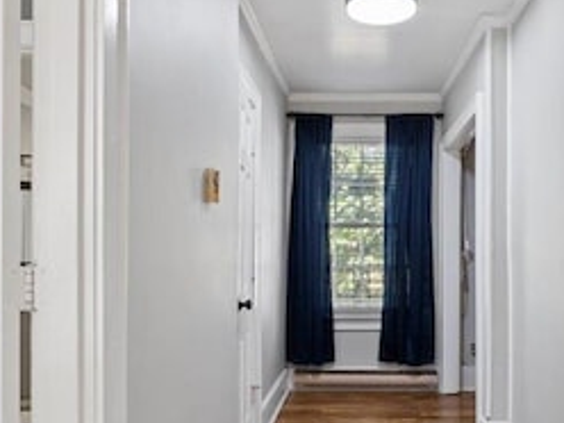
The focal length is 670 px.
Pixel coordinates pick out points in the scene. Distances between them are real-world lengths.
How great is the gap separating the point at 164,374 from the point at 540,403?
179 centimetres

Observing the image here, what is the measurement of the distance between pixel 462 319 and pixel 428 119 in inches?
66.7

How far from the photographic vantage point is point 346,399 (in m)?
5.06

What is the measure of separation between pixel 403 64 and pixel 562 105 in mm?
2047

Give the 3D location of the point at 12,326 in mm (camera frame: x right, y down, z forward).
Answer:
(-531, 234, 1411)

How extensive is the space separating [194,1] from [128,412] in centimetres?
132

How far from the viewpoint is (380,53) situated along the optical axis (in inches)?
168

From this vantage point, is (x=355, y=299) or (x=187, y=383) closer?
(x=187, y=383)

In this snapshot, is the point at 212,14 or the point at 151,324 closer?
the point at 151,324

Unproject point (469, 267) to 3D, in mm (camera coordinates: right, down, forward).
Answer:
(1580, 468, 5425)

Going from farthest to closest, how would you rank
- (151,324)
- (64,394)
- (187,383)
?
(187,383), (151,324), (64,394)

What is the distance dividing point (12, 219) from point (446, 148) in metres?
4.10

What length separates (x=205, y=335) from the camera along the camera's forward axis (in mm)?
2425

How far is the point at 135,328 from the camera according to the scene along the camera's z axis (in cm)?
167

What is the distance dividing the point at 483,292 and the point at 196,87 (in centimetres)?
225

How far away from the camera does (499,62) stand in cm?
365

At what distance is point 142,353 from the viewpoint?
5.66 ft

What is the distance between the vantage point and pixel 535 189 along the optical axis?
296 cm

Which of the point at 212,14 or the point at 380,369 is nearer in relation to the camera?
the point at 212,14

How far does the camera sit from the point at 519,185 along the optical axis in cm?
328

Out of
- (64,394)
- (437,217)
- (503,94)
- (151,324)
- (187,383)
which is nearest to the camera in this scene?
(64,394)

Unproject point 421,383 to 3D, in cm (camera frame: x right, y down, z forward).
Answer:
(121, 147, 555)

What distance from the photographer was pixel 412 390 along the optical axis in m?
5.31
